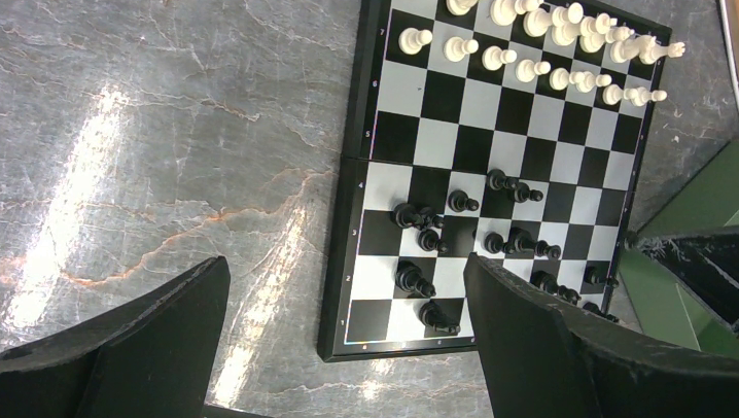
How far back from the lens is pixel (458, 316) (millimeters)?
348 mm

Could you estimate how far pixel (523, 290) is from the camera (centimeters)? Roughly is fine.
11 cm

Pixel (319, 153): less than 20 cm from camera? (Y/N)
N

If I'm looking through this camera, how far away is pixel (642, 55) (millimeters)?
370 mm

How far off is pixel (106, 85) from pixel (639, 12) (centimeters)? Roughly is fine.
42 cm

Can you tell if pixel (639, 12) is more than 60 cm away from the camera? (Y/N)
N

